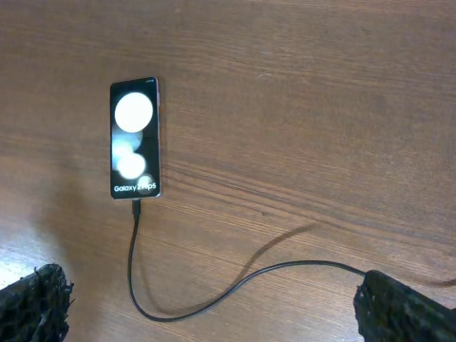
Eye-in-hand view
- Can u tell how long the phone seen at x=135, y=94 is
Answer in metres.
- 0.164 metres.
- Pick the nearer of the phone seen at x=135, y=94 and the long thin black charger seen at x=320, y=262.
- The long thin black charger.
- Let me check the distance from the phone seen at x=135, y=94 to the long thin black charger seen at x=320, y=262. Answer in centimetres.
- 32.1 centimetres.
